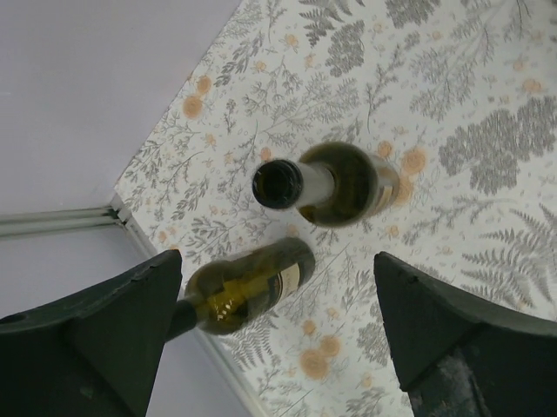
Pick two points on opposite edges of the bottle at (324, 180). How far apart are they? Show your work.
True size ~ 6.8 cm
Opposite edges: (313, 146), (339, 225)
Size in pixels = sqrt((339 - 313)**2 + (225 - 146)**2) = 83 px
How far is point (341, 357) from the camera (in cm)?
48.1
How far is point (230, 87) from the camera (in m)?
0.533
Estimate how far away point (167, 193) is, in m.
0.603
